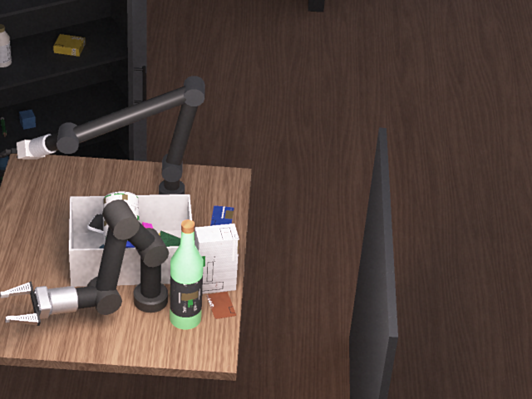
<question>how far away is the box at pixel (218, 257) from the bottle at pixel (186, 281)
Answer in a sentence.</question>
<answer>Between the bottle at pixel (186, 281) and the box at pixel (218, 257), the distance is 0.15 m.</answer>
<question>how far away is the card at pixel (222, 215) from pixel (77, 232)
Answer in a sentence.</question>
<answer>Between pixel (77, 232) and the card at pixel (222, 215), the distance is 0.38 m.</answer>
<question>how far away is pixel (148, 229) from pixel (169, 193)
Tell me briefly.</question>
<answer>Between pixel (169, 193) and pixel (148, 229), the distance is 0.39 m.</answer>
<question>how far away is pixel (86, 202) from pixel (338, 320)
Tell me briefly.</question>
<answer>Between pixel (338, 320) and pixel (86, 202), the distance is 1.11 m.</answer>
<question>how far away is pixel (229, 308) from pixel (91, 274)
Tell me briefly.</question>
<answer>Between pixel (91, 274) and pixel (229, 308), the distance is 0.35 m.</answer>
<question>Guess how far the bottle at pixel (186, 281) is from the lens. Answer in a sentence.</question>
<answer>The picture puts the bottle at pixel (186, 281) at a depth of 2.99 m.</answer>
